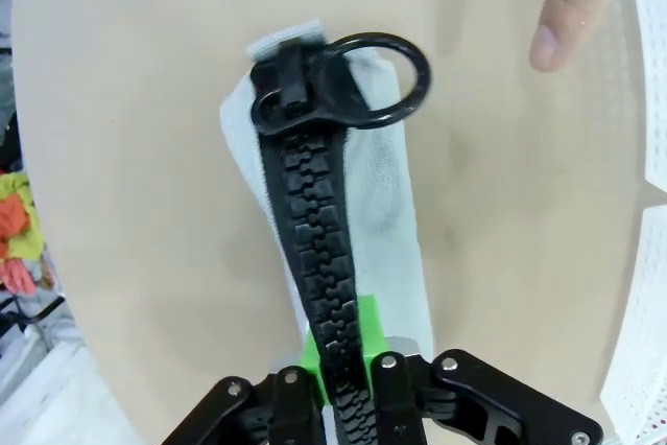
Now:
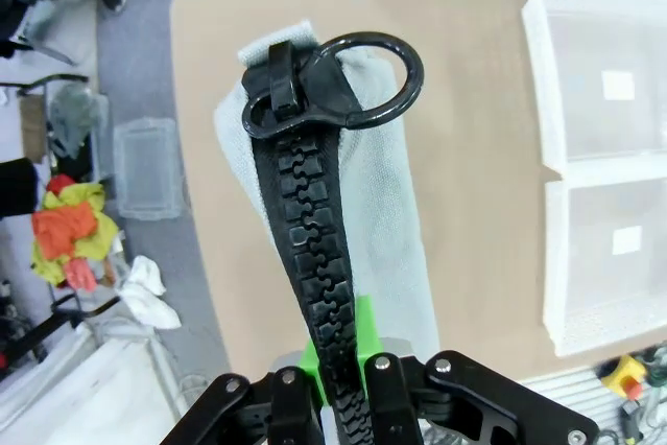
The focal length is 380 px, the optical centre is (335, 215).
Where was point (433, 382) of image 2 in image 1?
on the gripper
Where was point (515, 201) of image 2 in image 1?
[599, 238]
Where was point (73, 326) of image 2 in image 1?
[21, 329]
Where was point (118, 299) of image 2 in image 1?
[62, 299]
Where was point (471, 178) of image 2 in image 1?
[540, 202]
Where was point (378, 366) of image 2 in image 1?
on the gripper
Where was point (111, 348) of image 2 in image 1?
[60, 353]
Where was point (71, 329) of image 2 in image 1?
[20, 332]
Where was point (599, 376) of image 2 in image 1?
hidden
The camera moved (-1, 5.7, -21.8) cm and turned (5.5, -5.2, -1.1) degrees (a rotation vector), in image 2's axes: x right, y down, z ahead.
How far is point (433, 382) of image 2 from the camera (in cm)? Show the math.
Same point in image 1: it moves with the camera, so can't triangulate
Depth by eye ~ 9.4 cm
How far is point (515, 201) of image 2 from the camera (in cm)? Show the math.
Same point in image 1: (599, 238)
Lens distortion: too large to triangulate
Depth by eye ~ 42.1 cm
